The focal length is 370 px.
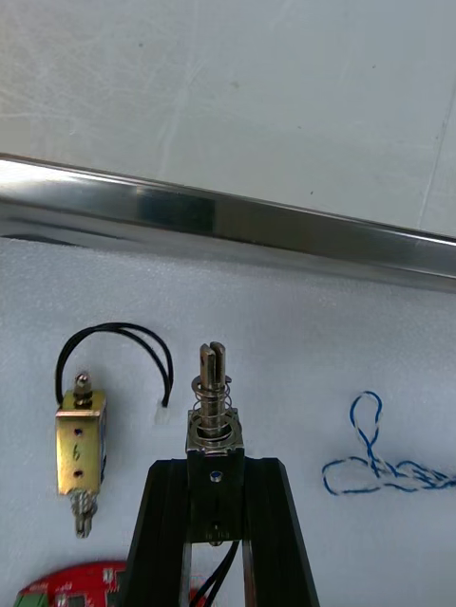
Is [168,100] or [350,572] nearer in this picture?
[168,100]

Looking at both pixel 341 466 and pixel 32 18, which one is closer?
pixel 32 18

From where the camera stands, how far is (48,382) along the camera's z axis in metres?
0.13

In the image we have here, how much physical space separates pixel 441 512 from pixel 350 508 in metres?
0.04

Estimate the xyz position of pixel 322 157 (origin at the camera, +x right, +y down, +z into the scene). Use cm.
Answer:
(3.6, -4.8, 13.1)

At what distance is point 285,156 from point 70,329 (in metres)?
0.10

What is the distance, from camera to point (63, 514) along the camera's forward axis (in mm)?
138

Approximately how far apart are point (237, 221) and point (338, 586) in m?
0.17

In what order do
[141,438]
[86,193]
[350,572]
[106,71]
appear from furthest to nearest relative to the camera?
[350,572] → [141,438] → [106,71] → [86,193]

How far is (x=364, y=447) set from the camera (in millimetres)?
152

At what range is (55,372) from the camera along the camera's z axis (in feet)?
0.42

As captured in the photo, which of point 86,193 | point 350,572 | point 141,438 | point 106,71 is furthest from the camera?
point 350,572

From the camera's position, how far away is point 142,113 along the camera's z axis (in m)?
0.12

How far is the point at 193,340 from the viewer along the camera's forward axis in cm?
13.4

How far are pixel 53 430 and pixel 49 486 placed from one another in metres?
0.02

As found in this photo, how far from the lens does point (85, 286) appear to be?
0.12 metres

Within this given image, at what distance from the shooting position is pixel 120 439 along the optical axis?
13.6 centimetres

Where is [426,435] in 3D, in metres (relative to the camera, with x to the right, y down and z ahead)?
(0.087, 0.059, 0.155)

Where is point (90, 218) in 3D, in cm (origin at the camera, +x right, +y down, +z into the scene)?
(-3.3, -2.0, 9.7)

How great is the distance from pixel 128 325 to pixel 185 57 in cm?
9.0

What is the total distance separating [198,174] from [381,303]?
8.4cm

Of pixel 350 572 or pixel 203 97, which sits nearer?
pixel 203 97

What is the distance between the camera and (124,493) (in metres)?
0.14
